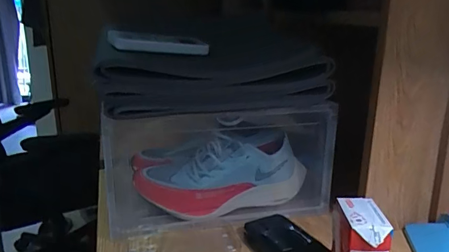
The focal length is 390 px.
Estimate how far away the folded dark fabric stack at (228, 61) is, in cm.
52.3
